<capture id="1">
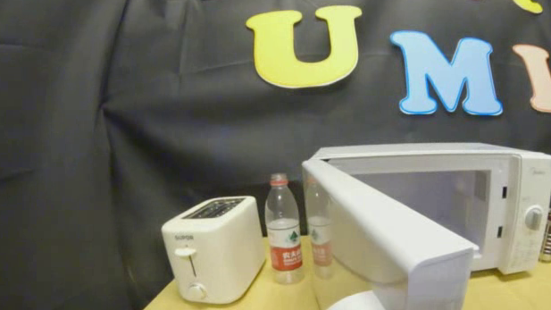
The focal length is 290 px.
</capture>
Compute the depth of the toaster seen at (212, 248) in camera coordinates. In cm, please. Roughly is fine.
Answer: 45
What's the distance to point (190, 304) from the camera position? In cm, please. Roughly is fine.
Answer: 47
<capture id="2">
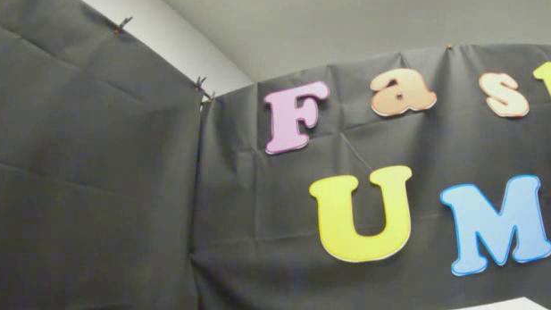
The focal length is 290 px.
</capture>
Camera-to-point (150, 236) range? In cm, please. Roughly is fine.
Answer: 90
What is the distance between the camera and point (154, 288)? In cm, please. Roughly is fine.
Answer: 81
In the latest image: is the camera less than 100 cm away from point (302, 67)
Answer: no
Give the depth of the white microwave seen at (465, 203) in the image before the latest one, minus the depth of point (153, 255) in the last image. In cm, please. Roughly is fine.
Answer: -39
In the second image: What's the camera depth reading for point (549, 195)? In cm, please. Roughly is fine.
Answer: 62
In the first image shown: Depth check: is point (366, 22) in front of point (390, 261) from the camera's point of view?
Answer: no
